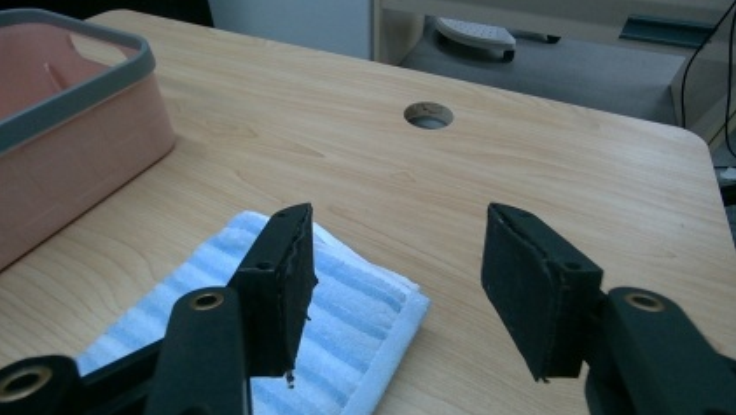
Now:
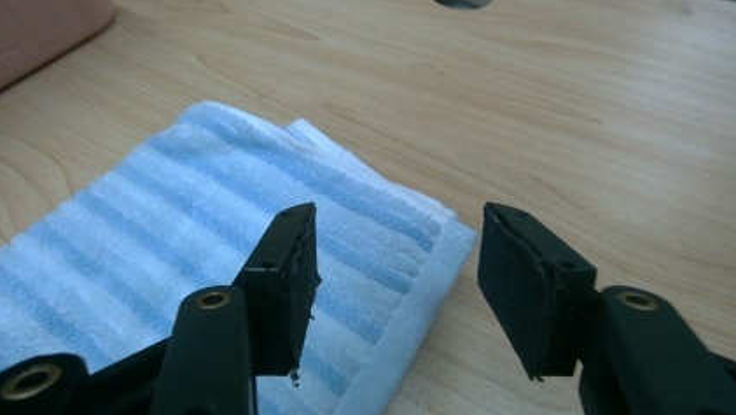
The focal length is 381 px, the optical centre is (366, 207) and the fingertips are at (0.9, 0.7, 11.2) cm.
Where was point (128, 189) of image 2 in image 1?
[198, 275]
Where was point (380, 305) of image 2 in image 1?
[367, 348]
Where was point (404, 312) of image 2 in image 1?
[383, 352]
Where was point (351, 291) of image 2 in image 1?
[349, 340]
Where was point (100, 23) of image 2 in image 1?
[165, 148]
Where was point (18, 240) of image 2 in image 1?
[132, 311]
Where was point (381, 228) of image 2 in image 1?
[368, 298]
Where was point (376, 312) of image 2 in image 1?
[365, 353]
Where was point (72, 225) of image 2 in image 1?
[164, 300]
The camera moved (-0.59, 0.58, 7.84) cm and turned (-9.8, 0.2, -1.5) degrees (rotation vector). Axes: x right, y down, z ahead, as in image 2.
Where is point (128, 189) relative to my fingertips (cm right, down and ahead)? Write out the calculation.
Same point in image 1: (198, 275)
Lens distortion: small
With the camera's turn undone = (198, 275) rotated by (9.8, -0.2, 1.5) degrees = (198, 205)
Disparity in x = 198 − 128 = 70 px
Pixels from centre = 198 − 366 = -168 px
Depth = (focal length × move right − pixels from centre × move ahead) / disparity = (381 × (-0.59) − (-168) × 7.84) / 70 = (-224.79 − (-1317.12)) / 70 = 1092.33 / 70 = 15.6 cm
Right of the camera = (x − centre x) × depth / focal length = (128 − 366) × 15.6 / 381 = -9.7 cm
Down from the camera = (y − centre y) × depth / focal length = (189 − 207) × 15.6 / 381 = -0.7 cm
Offset = (right, down, depth) − fingertips = (-9.7, -0.7, 15.6) − (0.9, 0.7, 11.2) = (-10.6, -1.4, 4.4) cm
Between the fingers? no
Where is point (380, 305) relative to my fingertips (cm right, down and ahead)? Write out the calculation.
Same point in image 1: (367, 348)
Lens distortion: small
With the camera's turn undone = (367, 348) rotated by (9.8, -0.2, 1.5) degrees = (363, 278)
Disparity in y = 278 − 305 = -27 px
Pixels from centre = 278 − 207 = 71 px
Depth = (focal length × move down − pixels from centre × move ahead) / disparity = (381 × 0.58 − 71 × 7.84) / (-27) = (220.98 − 556.64) / (-27) = -335.66 / (-27) = 12.4 cm
Right of the camera = (x − centre x) × depth / focal length = (380 − 366) × 12.4 / 381 = 0.5 cm
Down from the camera = (y − centre y) × depth / focal length = (305 − 207) × 12.4 / 381 = 3.2 cm
Offset = (right, down, depth) − fingertips = (0.5, 3.2, 12.4) − (0.9, 0.7, 11.2) = (-0.4, 2.5, 1.2) cm
Between the fingers? no
